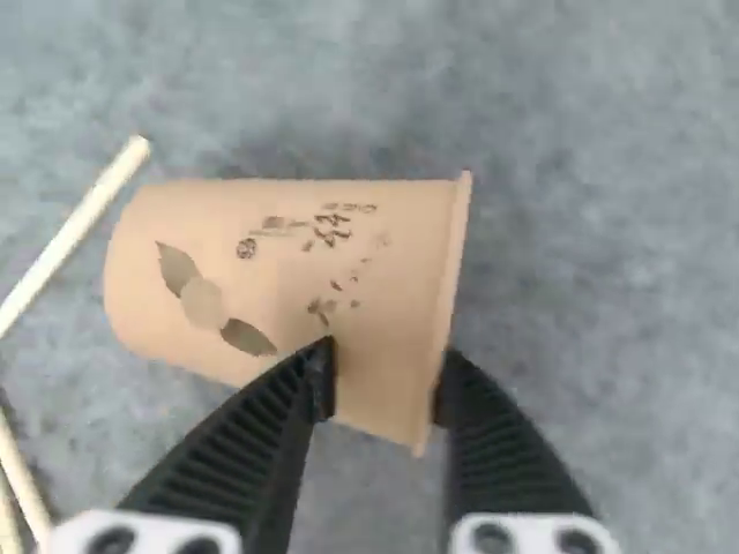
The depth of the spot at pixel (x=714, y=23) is 17.2 cm.
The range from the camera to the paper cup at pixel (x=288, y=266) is 13.5 cm.
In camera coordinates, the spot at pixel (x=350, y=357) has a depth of 12.8 cm.
